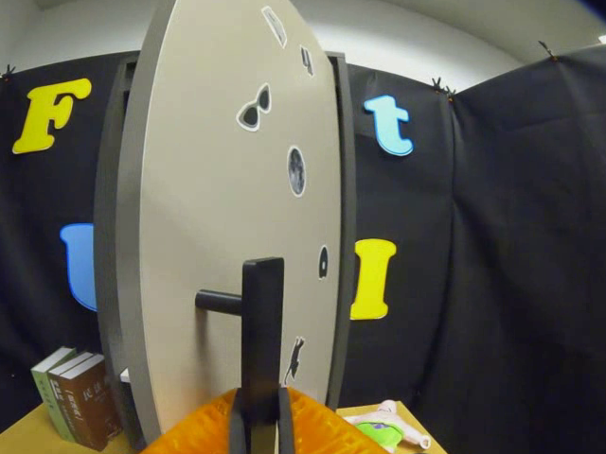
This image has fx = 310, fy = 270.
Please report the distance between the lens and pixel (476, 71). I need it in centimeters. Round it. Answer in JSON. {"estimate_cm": 130}
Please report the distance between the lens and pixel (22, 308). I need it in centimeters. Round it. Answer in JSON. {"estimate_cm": 70}
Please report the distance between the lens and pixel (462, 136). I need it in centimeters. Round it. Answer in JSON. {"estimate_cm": 119}
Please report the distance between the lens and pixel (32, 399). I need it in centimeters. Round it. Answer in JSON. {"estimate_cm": 66}
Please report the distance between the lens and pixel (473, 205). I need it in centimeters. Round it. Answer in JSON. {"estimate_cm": 111}
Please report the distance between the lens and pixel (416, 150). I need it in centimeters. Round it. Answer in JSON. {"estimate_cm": 117}
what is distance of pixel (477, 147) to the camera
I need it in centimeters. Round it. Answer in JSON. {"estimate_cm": 109}
